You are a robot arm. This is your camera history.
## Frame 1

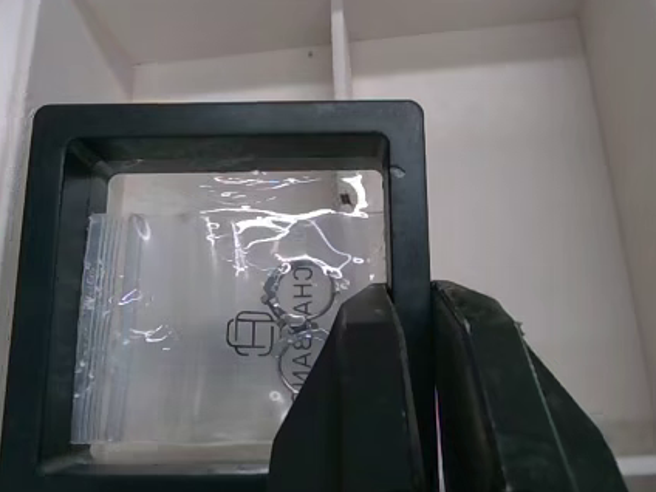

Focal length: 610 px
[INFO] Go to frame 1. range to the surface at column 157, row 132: 0.102 m
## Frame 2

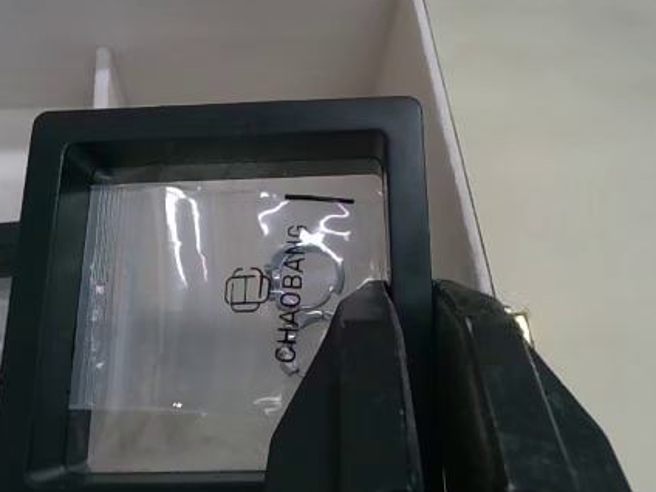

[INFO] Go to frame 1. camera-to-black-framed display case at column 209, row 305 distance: 0.105 m
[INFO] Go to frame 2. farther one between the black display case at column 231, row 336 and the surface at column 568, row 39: The surface at column 568, row 39
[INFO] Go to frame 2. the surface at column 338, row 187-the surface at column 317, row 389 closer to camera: The surface at column 317, row 389
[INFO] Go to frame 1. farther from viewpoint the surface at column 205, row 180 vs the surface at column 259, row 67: The surface at column 259, row 67
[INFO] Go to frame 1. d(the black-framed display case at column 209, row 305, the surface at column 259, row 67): 0.118 m
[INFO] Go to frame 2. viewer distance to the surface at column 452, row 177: 0.129 m
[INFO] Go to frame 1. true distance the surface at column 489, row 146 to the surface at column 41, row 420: 0.141 m
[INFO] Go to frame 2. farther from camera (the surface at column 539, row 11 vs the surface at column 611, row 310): The surface at column 539, row 11
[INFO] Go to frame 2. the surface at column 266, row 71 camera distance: 0.171 m
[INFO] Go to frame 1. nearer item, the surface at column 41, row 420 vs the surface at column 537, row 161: The surface at column 41, row 420
